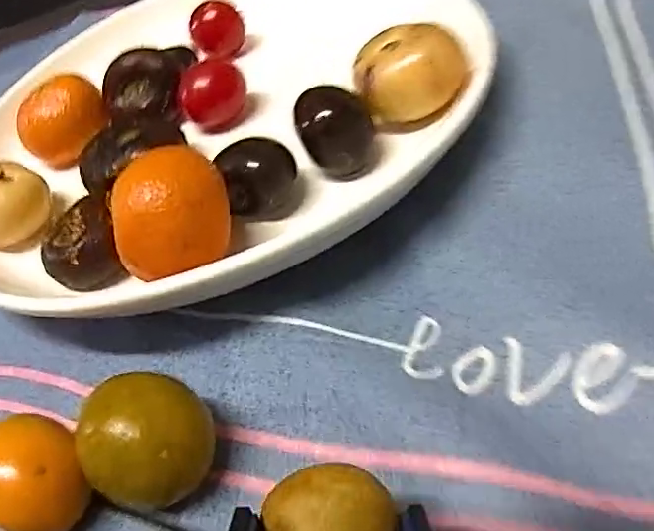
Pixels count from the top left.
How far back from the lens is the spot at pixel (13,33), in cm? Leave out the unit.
47

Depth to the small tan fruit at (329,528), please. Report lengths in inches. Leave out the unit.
4

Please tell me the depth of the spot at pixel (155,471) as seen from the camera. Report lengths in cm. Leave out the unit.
14

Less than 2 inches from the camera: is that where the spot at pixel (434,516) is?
No

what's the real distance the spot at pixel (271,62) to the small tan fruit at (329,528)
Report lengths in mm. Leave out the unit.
246

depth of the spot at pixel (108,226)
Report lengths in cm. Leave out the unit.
20

